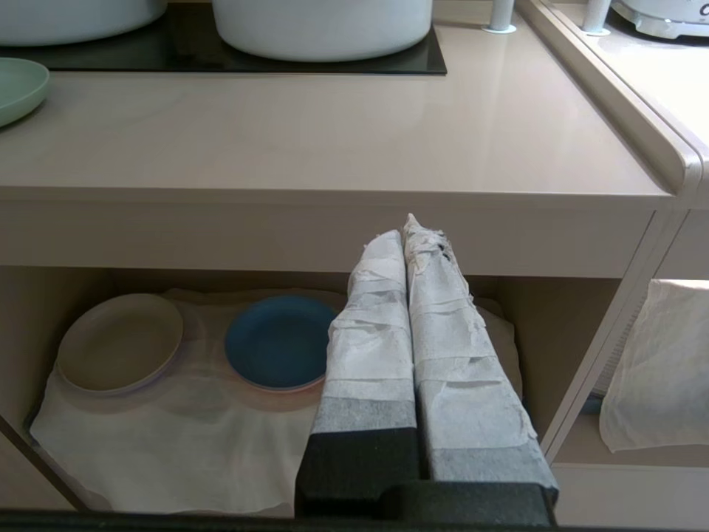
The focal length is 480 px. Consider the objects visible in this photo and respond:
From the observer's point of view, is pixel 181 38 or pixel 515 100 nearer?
pixel 515 100

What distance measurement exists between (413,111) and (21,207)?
37.7 cm

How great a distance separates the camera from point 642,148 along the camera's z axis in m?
0.42

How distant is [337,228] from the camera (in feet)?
1.34

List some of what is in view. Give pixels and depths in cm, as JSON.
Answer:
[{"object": "off-white plate", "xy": [120, 342], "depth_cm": 77.9}, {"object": "white cloth", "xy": [170, 444], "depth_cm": 68.9}, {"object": "blue plate", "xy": [278, 340], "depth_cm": 77.3}]

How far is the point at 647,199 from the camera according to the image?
375 mm

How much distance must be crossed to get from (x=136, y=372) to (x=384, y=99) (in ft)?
1.80

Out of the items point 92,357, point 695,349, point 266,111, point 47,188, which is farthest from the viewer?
point 92,357

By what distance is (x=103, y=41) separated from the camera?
68.2 centimetres

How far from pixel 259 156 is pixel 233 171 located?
31 mm

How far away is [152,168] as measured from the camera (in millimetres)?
414

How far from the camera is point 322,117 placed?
0.49 m

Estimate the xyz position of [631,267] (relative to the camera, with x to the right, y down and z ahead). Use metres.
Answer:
(0.259, 0.001, 0.435)

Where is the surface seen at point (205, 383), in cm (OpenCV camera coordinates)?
(-22.5, 17.9, 72.1)

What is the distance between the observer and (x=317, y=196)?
387mm

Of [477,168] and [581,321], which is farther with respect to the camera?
[581,321]

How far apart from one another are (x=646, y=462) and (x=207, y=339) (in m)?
0.71

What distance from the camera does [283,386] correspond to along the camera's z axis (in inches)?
27.75
